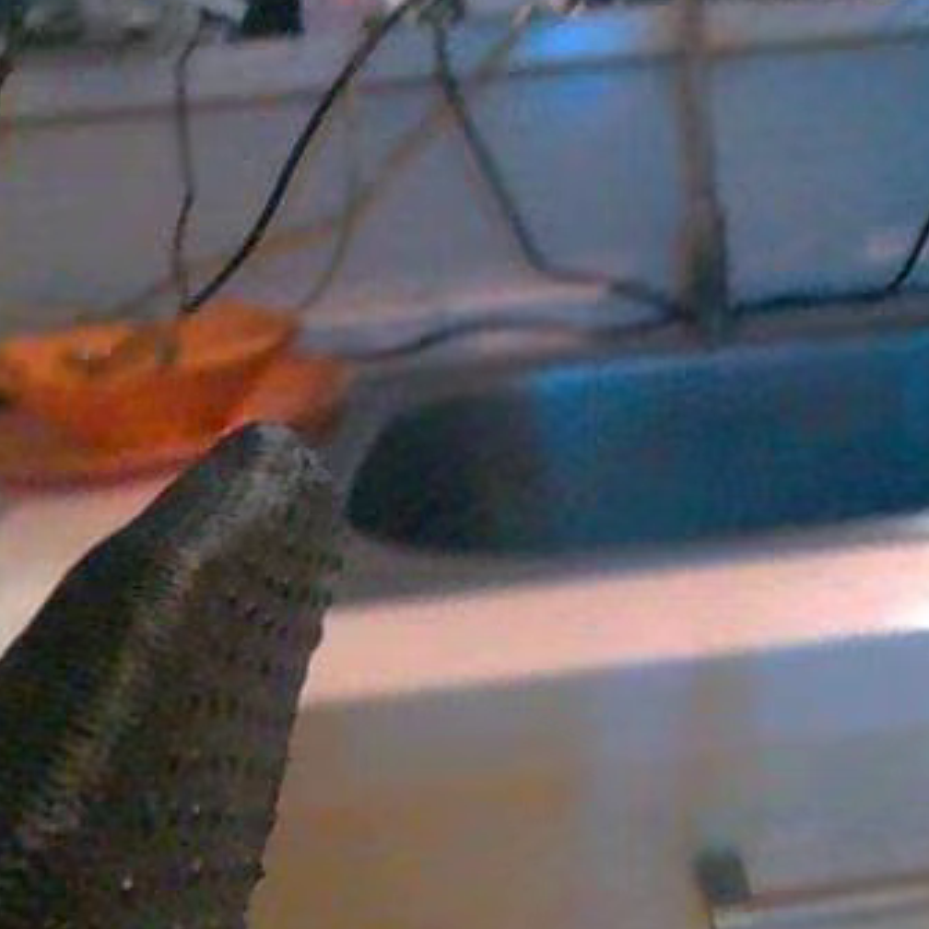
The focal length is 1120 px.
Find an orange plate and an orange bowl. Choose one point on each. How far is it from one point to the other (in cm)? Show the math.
Orange plate: pixel (294, 388), depth ≈ 67.4 cm
Orange bowl: pixel (128, 388), depth ≈ 58.5 cm
Difference across the image ≈ 6.3 cm
Depth difference = 67.4 − 58.5 = 8.9 cm
Distance = √(difference across the image² + depth difference²) = √(6.3² + 8.9²) = 10.9 cm
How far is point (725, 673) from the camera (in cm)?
33.8
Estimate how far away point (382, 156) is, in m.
0.78
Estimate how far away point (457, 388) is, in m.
0.72
